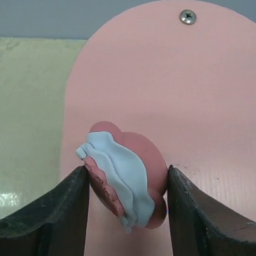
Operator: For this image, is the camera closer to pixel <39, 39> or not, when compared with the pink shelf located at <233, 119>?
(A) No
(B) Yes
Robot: (A) No
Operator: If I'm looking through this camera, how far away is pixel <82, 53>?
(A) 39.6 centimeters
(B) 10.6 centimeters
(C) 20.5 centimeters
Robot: (C) 20.5 centimeters
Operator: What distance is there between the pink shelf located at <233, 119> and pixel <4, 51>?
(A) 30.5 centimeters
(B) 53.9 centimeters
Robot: (B) 53.9 centimeters
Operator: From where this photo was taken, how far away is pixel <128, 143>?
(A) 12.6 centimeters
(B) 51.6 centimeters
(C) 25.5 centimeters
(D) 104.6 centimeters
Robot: (A) 12.6 centimeters
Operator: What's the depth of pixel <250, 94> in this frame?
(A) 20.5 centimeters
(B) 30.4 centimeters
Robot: (A) 20.5 centimeters
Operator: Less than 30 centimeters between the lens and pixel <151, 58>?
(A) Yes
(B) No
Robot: (A) Yes
